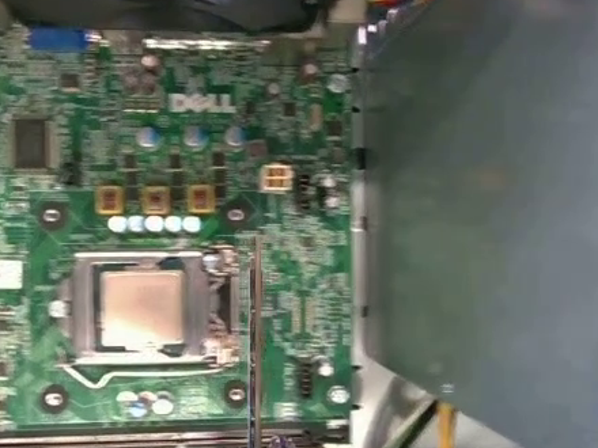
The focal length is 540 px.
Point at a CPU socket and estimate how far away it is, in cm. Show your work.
Location: (146, 308)
Endpoints: (70, 309), (237, 306)
Size in pixels = √((237 - 70)² + (309 - 306)²) = 167 px
Actual size ≈ 6.8 cm
Distance = focal length · actual size / size in pixels = 540 · 6.8 / 167 = 22.0 cm
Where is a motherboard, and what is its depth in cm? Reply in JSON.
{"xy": [97, 234], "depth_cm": 21.9}
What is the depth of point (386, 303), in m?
0.21
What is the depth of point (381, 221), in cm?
21.9
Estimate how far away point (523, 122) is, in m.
0.13
